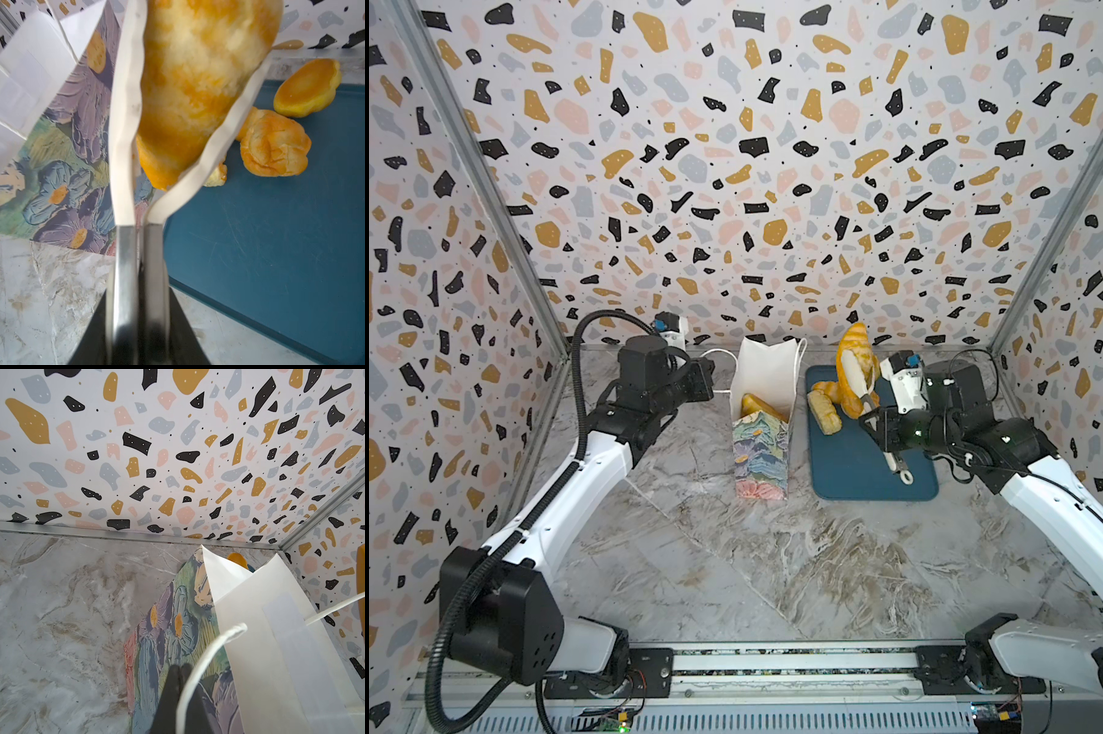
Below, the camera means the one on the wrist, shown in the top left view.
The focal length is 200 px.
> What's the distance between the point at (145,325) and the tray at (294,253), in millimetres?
Around 314mm
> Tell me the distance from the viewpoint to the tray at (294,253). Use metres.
Around 0.326m
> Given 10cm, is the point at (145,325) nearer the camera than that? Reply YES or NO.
YES
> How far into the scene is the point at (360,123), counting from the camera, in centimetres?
Around 38.0cm
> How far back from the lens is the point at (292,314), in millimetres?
Around 303mm
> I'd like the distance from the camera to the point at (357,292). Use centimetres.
Around 30.6cm
